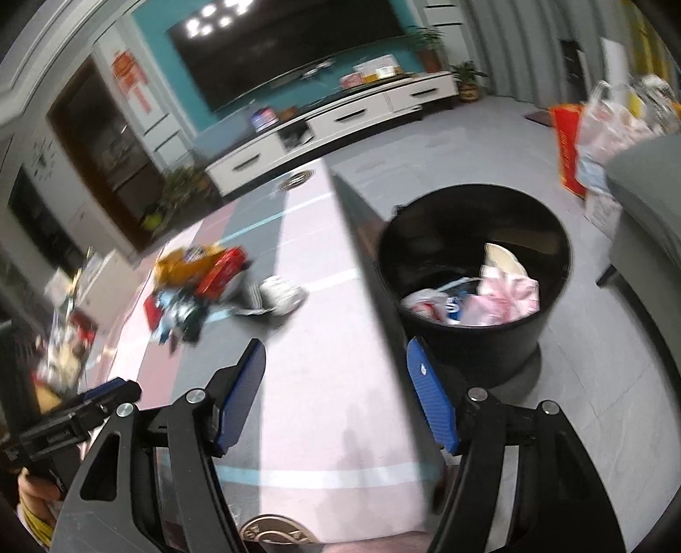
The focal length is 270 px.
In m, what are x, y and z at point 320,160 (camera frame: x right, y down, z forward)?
(-0.046, -0.275, 0.596)

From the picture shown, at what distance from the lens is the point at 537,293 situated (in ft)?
0.911

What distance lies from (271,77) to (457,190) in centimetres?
201.9

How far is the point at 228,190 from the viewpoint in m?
1.904

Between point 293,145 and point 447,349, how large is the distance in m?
1.957

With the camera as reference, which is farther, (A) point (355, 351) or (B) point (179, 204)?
(B) point (179, 204)

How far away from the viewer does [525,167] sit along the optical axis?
965 millimetres

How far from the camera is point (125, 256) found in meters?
2.430

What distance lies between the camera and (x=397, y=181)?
125.9 cm

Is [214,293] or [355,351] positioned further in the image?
[214,293]

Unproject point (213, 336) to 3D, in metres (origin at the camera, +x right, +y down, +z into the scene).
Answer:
(-0.170, 0.080, 0.323)

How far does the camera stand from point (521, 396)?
0.280 meters

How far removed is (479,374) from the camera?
25.7cm

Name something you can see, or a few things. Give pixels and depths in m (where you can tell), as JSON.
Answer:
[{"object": "black bin", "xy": [474, 270], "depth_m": 0.389}, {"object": "grey sofa", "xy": [652, 209]}, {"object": "dark screen", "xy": [291, 48], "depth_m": 1.458}, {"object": "white TV cabinet", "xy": [334, 122], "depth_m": 1.713}, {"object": "red box", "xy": [569, 144]}]

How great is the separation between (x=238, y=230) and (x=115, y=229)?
2902mm

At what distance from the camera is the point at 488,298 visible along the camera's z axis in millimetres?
291

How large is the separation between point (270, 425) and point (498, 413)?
0.207 metres

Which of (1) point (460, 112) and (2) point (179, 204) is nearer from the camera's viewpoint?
(1) point (460, 112)
